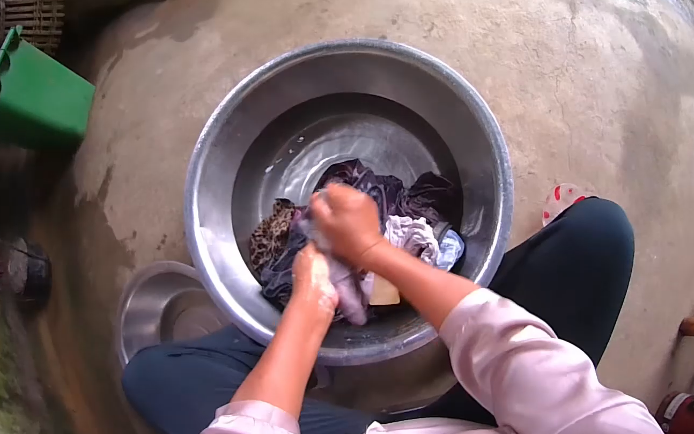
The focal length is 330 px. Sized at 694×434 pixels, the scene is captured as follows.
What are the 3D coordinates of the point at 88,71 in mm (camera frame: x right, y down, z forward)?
(-1251, -675, 1106)

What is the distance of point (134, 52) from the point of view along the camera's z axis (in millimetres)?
1043

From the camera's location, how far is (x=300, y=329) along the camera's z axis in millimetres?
379

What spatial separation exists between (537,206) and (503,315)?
1.720 feet

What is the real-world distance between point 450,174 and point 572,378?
558mm

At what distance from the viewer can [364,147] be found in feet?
2.569

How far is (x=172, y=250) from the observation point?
32.75 inches

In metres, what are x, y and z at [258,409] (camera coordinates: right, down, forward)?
(-0.097, 0.213, 0.309)

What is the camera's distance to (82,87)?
3.299ft

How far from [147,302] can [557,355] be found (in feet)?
2.869

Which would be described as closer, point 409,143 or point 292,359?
point 292,359

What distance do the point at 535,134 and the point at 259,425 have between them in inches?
33.54

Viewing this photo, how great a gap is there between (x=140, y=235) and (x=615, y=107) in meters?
1.477

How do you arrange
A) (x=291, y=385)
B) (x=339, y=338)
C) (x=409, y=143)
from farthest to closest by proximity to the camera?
(x=409, y=143) > (x=339, y=338) > (x=291, y=385)

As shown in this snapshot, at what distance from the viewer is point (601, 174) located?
68.3 centimetres

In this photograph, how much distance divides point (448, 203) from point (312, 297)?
434mm

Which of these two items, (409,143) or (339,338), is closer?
(339,338)

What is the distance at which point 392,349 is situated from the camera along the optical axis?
0.536 meters

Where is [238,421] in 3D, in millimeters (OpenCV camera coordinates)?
(-113, 217, 287)

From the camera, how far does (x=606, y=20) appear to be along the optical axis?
75.2 centimetres

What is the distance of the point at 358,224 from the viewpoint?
17.32 inches

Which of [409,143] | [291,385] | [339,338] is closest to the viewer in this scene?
[291,385]
